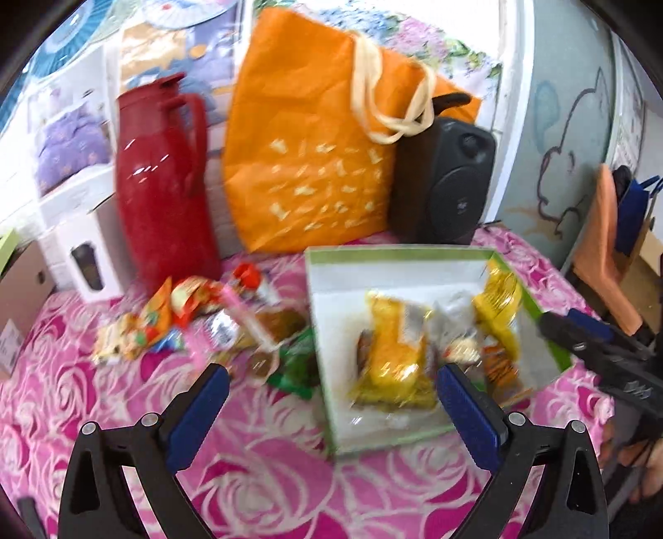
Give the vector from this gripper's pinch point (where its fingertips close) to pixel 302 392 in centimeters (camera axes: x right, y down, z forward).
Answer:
(-2.9, 6.2, 9.8)

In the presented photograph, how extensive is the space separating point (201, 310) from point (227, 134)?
0.192m

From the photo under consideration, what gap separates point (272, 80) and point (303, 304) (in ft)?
0.872

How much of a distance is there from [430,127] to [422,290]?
0.740 ft

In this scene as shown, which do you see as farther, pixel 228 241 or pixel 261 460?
pixel 228 241

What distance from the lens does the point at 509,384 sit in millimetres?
207

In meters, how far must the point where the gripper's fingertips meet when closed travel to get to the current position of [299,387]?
0.115

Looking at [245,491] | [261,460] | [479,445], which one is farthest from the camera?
[261,460]

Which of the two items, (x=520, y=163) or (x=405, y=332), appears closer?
(x=405, y=332)

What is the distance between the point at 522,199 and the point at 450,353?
24.07 inches

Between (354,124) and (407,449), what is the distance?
380 millimetres

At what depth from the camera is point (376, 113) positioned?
0.840 feet

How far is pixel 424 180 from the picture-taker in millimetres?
301

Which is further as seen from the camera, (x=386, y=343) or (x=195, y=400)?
(x=386, y=343)

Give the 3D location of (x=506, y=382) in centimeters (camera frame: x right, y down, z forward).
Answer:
(18.1, 9.5, 20.8)

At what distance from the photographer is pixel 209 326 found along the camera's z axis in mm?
224

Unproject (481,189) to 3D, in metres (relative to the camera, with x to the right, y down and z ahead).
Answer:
(0.219, -0.150, 0.309)

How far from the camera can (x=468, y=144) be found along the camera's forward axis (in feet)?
0.878

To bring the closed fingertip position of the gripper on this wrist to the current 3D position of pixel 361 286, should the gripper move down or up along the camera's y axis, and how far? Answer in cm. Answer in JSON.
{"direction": "up", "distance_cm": 4.1}

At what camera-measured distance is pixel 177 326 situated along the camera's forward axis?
0.231 meters

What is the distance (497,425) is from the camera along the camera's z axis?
61 mm

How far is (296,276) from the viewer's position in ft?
1.135

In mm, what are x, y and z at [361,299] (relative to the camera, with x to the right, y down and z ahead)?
(36, 11, 325)

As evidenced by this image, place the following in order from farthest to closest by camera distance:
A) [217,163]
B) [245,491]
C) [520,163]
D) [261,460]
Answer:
[520,163] → [217,163] → [261,460] → [245,491]

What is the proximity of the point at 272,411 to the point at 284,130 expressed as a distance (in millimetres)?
303

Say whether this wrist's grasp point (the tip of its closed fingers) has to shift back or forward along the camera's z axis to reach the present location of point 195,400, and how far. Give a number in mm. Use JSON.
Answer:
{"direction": "back", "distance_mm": 54}

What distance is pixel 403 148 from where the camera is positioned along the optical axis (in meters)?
0.335
